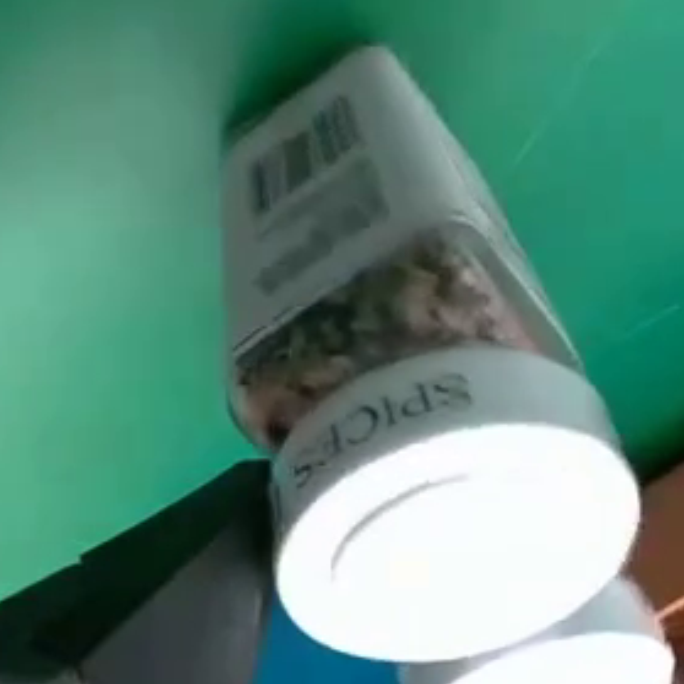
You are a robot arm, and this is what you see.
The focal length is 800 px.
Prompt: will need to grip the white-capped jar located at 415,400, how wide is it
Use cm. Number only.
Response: 4.3

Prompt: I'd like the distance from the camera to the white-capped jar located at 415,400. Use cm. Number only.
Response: 8.9

